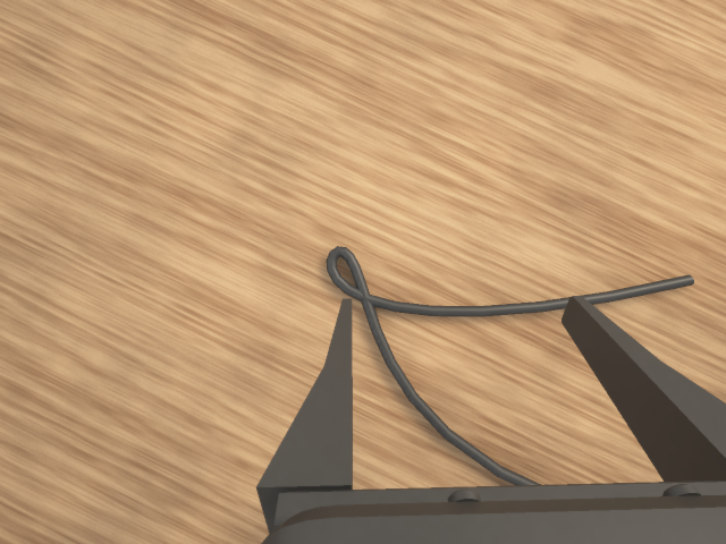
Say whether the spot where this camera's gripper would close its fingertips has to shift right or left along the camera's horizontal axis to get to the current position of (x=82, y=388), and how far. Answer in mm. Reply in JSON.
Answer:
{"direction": "left", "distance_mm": 182}

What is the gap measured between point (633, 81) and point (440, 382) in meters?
0.201

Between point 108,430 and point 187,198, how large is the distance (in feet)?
0.430

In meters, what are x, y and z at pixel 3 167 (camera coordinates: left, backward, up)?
(0.200, -0.207, 0.058)

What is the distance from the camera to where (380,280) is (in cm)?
20.3

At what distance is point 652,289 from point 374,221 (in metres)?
0.151

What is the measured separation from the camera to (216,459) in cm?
19.8

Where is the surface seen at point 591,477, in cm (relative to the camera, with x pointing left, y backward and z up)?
(-12.1, -19.7, -10.9)

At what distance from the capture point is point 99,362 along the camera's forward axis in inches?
7.91

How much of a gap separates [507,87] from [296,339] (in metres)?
0.183

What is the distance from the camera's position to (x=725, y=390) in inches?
7.85

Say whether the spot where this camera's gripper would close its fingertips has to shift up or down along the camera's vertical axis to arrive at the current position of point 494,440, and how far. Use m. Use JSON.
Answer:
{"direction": "down", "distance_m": 0.078}

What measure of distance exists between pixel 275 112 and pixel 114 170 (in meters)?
0.095

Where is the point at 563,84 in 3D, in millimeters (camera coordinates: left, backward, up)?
(-113, -210, 106)

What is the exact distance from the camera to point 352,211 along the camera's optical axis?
8.10 inches

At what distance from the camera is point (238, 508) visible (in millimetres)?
196

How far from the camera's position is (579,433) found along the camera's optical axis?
198 millimetres

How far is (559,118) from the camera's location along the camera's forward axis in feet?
0.684

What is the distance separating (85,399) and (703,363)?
13.09 inches

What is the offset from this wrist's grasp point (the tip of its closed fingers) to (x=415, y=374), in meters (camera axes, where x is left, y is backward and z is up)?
(0.002, -0.082, -0.043)

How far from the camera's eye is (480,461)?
0.630ft

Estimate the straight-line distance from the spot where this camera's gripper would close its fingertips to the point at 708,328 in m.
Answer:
0.178
